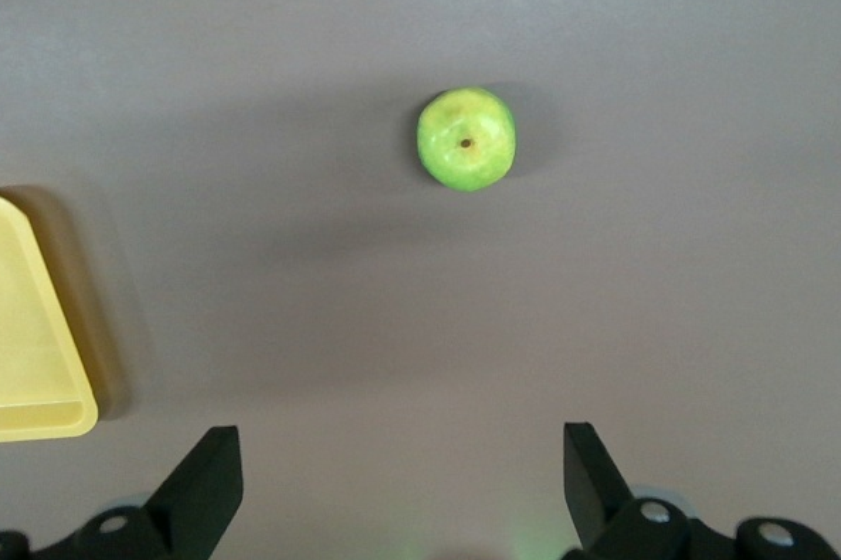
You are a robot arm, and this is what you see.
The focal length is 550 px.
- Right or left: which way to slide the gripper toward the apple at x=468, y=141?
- Right
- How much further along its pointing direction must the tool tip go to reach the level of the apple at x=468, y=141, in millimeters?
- 262 millimeters
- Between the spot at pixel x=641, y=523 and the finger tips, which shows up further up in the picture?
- The finger tips
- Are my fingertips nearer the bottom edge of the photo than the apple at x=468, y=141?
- Yes
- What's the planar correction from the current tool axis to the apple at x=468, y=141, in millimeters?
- 36 millimeters to the right, 100 millimeters up
